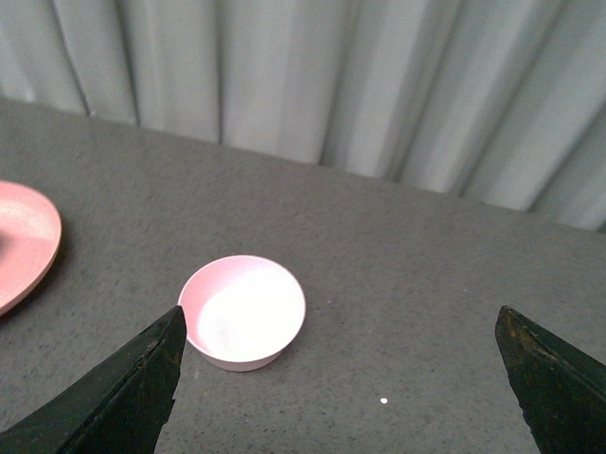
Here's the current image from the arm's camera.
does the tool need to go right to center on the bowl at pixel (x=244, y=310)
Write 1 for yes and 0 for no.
0
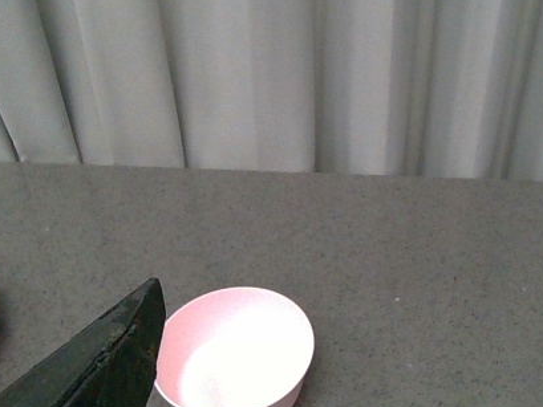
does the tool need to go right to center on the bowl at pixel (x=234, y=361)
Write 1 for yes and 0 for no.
0
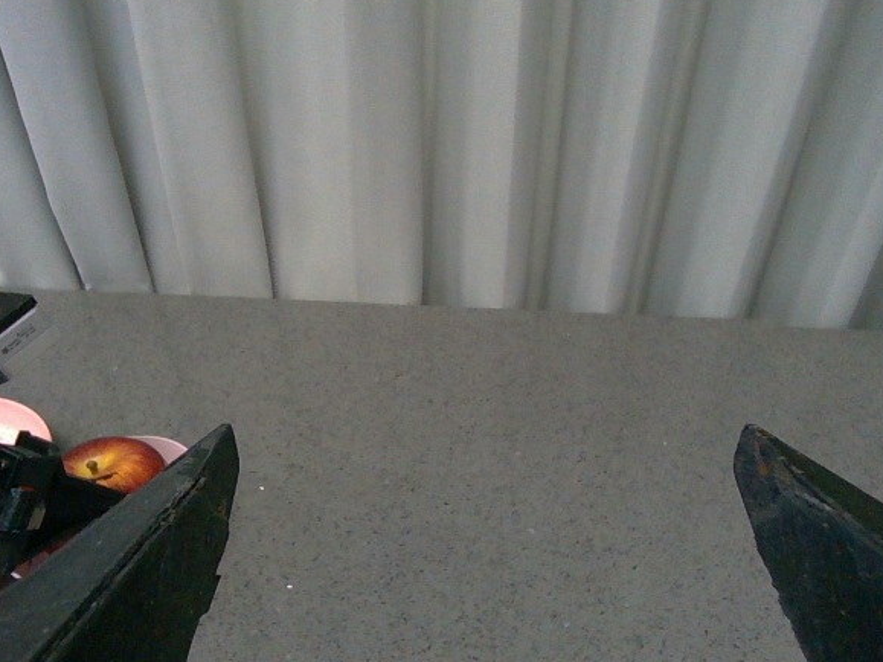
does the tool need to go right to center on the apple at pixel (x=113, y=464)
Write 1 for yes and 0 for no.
0
